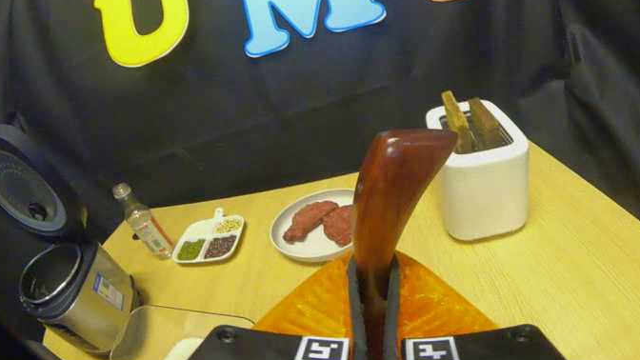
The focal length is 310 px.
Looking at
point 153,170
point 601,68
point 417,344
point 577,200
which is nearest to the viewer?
point 417,344

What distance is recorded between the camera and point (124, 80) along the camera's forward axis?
27.93 inches

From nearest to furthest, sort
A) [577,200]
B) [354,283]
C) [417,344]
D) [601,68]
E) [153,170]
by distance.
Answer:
1. [417,344]
2. [354,283]
3. [577,200]
4. [601,68]
5. [153,170]

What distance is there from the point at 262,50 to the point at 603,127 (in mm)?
949

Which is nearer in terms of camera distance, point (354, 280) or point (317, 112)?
point (354, 280)

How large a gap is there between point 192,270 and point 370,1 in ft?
2.710

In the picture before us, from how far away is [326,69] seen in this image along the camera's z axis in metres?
0.746

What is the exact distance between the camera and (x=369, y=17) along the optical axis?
680 mm

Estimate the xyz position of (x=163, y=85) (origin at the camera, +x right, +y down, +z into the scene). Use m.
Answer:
(-0.445, -0.266, 0.738)

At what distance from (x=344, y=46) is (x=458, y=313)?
0.766 metres

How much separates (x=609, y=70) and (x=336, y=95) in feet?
2.514

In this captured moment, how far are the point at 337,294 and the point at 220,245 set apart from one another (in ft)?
1.799

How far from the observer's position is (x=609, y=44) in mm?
457

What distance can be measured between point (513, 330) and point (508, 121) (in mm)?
405

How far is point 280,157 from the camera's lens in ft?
2.834

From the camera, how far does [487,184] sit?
350 millimetres

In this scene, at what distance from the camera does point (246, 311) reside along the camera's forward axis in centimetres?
43.9

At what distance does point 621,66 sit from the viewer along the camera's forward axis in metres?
0.447

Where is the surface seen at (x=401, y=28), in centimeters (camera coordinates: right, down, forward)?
(20.3, -44.5, 69.2)

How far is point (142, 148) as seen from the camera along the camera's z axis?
81.4 centimetres

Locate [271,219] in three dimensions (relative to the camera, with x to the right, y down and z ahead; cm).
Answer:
(-10.5, 9.9, 66.4)

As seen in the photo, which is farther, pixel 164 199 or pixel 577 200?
pixel 164 199

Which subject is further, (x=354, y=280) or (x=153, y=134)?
(x=153, y=134)
